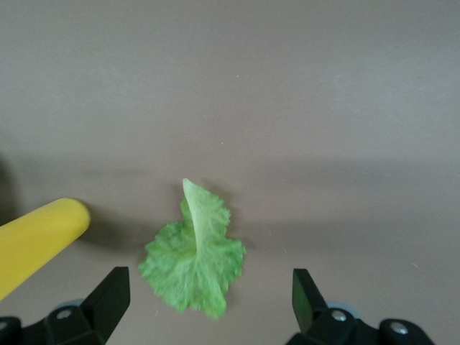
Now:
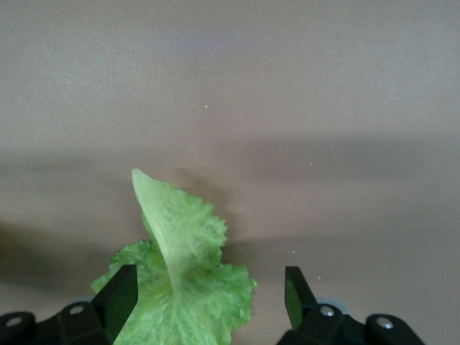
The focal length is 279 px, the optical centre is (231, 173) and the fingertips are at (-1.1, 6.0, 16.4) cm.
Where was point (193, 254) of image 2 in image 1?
[210, 229]
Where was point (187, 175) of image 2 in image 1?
[208, 182]
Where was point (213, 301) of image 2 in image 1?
[218, 262]
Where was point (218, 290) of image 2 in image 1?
[222, 255]
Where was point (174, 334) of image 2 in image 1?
[193, 281]
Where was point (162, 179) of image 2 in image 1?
[197, 184]
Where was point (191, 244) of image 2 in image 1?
[210, 223]
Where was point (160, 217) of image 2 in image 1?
[195, 205]
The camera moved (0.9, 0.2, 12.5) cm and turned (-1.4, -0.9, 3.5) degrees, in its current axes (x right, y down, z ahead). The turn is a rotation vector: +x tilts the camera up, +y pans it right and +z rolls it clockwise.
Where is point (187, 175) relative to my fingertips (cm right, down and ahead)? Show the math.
Match in image 1: (208, 182)
Lens distortion: small, but the parallax is too slight for a reliable depth
Depth by eye ≈ 18.8 cm
Right of the camera = (x − centre x) × depth ÷ focal length = (187 − 231) × 18.8 ÷ 279 = -3.0 cm
Down from the camera = (y − centre y) × depth ÷ focal length = (175 − 173) × 18.8 ÷ 279 = 0.1 cm
From the fingertips = (right, down, depth) − fingertips = (-3.0, 0.1, 18.8) − (-1.1, 6.0, 16.4) = (-1.9, -5.9, 2.4) cm
Between the fingers? no
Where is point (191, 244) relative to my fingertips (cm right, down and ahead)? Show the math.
Match in image 1: (210, 223)
Lens distortion: small, but the parallax is too slight for a reliable depth
Depth by eye ≈ 16.9 cm
Right of the camera = (x − centre x) × depth ÷ focal length = (191 − 231) × 16.9 ÷ 279 = -2.4 cm
Down from the camera = (y − centre y) × depth ÷ focal length = (244 − 173) × 16.9 ÷ 279 = 4.3 cm
From the fingertips = (right, down, depth) − fingertips = (-2.4, 4.3, 16.9) − (-1.1, 6.0, 16.4) = (-1.3, -1.7, 0.5) cm
Between the fingers? maybe
